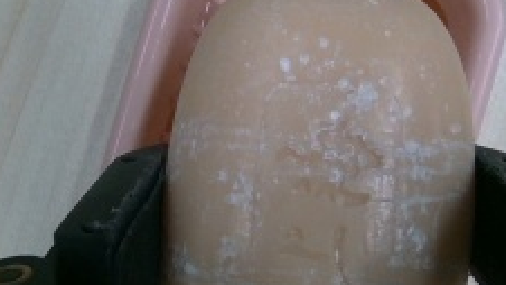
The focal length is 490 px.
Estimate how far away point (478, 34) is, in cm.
12.3
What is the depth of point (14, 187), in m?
0.15
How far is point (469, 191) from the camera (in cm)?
8.2
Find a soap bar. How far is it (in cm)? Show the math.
Position in the image: (319, 173)
Endpoints: (166, 189), (470, 203)
Size in the image = √((470 − 166)² + (203 − 189)²) = 304 px
Actual size ≈ 5.0 cm
Depth = focal length × actual size ÷ size in the image = 490 × 5.0 ÷ 304 = 8.1 cm
